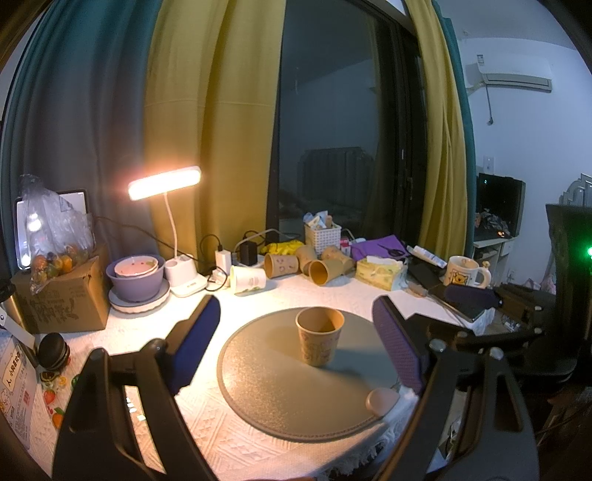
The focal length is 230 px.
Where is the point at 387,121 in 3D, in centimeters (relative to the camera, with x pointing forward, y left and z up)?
(112.8, -54.4, 69.6)

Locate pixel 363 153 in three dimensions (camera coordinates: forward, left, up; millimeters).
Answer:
(1097, -364, 453)

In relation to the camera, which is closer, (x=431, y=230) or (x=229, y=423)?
(x=229, y=423)

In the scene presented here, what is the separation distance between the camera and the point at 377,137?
1.16m

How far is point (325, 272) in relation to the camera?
62.1cm

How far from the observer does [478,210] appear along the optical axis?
4.308ft

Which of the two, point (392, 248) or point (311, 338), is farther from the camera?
point (392, 248)

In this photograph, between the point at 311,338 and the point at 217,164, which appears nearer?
the point at 311,338

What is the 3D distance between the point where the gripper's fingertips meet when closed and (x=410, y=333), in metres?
0.07

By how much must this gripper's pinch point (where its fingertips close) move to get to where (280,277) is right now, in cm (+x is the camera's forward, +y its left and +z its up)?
(52.3, 4.1, -7.4)

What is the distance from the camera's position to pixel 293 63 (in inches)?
27.34

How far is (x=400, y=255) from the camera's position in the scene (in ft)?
2.32

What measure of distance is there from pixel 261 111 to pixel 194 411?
68.3 cm

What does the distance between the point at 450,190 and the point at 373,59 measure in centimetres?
88.0

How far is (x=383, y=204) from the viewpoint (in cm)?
128.7

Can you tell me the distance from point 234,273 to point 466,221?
1.21 m

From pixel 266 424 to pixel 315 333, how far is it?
0.15 m

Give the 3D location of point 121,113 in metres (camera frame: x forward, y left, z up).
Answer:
(0.367, 0.424, 0.310)

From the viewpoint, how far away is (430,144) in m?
0.99

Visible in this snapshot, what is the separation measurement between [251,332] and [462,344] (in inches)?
15.22

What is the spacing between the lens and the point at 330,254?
0.68 meters

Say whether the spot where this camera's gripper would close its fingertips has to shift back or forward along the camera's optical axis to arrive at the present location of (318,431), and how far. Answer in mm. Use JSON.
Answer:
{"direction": "forward", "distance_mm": 79}

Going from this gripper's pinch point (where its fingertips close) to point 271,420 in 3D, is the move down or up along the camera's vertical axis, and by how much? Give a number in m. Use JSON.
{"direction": "down", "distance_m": 0.203}

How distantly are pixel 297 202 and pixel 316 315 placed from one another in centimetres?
58.1

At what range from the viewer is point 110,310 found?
399 mm

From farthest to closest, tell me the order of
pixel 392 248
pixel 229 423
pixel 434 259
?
pixel 392 248 → pixel 434 259 → pixel 229 423

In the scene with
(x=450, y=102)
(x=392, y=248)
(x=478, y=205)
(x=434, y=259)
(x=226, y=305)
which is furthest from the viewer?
(x=478, y=205)
